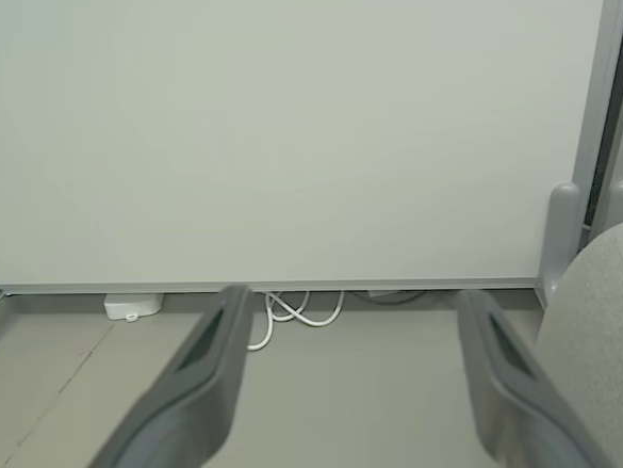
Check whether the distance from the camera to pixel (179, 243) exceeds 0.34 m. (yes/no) Yes.
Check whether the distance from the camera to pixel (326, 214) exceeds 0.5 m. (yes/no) Yes.
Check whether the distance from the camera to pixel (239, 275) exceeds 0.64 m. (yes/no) Yes.
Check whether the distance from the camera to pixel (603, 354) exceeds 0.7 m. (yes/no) No.
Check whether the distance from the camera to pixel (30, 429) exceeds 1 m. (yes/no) No.
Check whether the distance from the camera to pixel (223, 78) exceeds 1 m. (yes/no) No.
